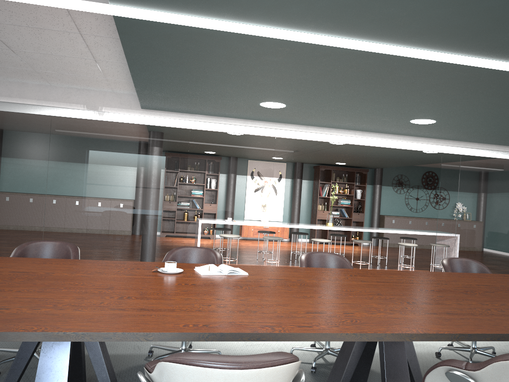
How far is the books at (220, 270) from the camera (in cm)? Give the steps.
Edge pixels: (194, 270), (244, 270)
Physical span ~ 29.1 cm
Span in pixels = 244 - 194 = 50 px
Focal length ~ 440 px
Depth = focal length * physical span / span in pixels = 440 * 29.1 / 50 = 256.1 cm
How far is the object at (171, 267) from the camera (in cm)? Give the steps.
Edge pixels: (157, 270), (183, 270)
Physical span ~ 14.8 cm
Span in pixels = 183 - 157 = 26 px
Depth = focal length * physical span / span in pixels = 440 * 14.8 / 26 = 250.5 cm
